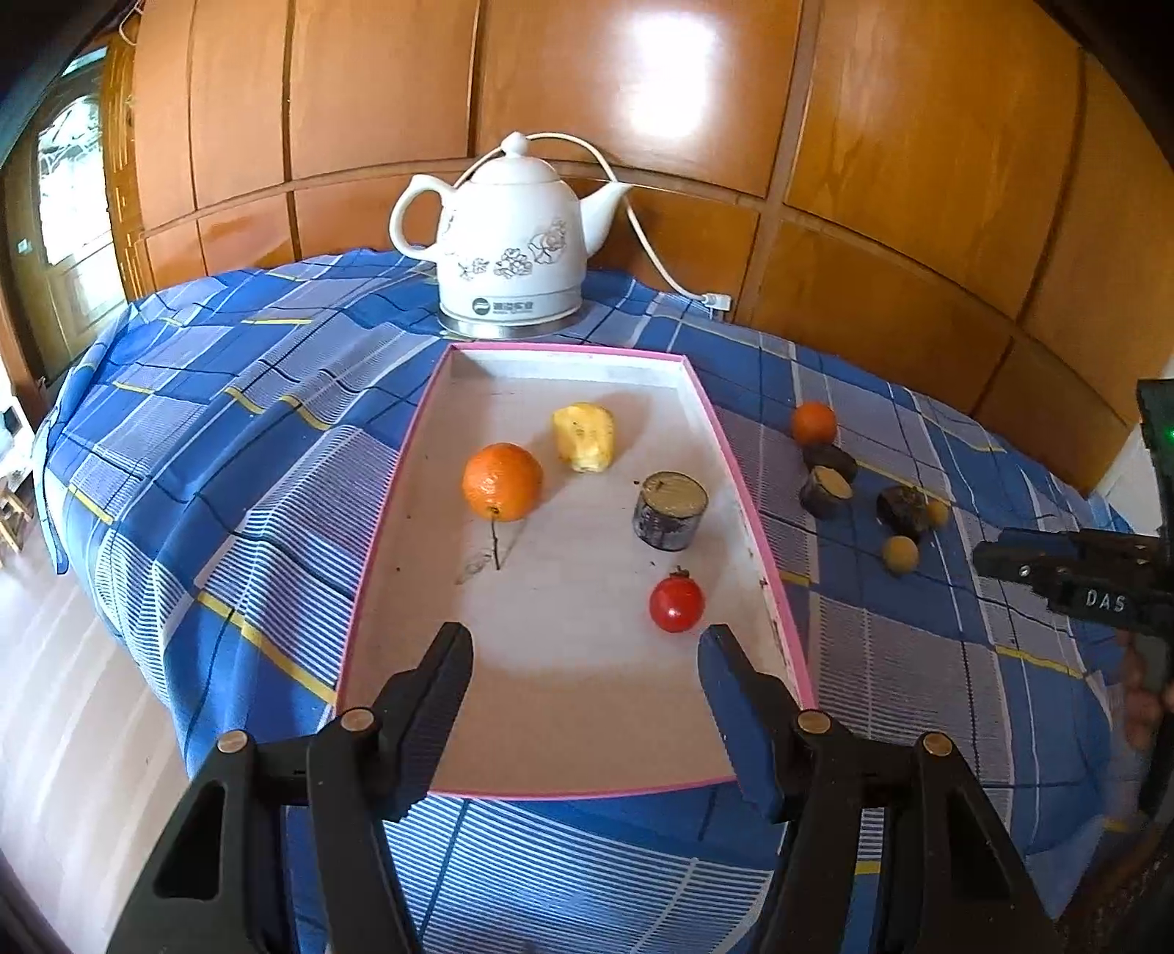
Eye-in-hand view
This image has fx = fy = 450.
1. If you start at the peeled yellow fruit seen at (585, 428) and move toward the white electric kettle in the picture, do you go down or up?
Up.
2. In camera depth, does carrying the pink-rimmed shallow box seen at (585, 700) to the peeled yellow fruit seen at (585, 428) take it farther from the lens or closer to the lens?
Farther.
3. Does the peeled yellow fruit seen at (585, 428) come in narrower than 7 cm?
Yes.
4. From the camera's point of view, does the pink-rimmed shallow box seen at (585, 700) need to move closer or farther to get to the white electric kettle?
Farther.
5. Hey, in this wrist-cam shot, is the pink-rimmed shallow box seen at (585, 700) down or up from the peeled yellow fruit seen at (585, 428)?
Down.
